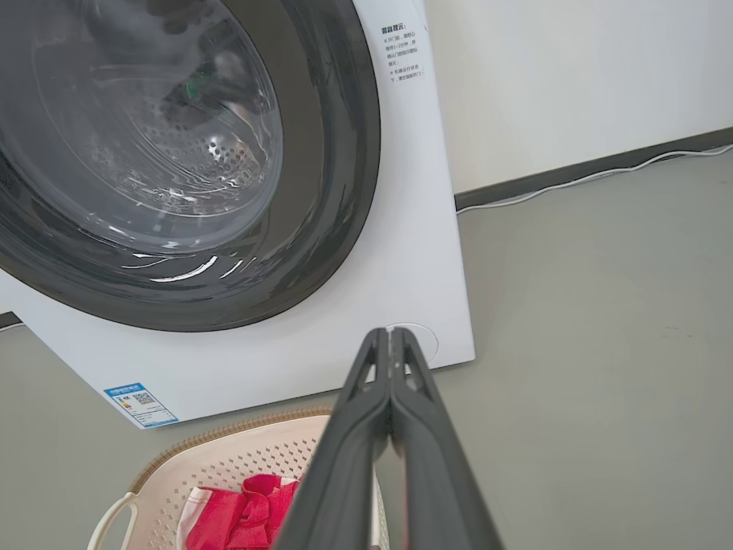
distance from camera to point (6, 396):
93.8 cm
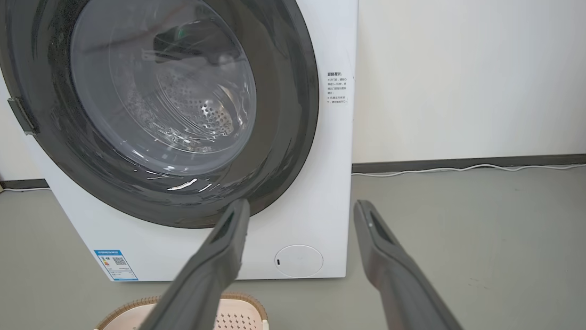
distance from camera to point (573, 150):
86.9 cm
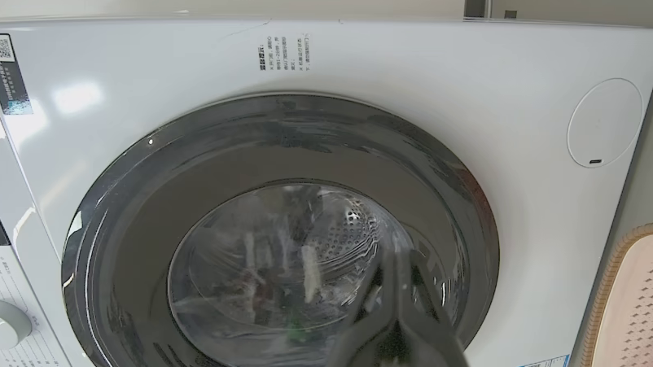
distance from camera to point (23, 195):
42.3 cm
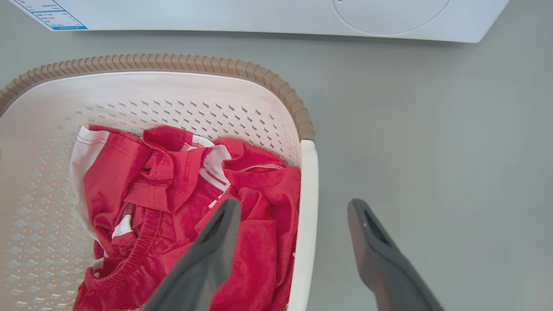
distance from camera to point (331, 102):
28.3 cm
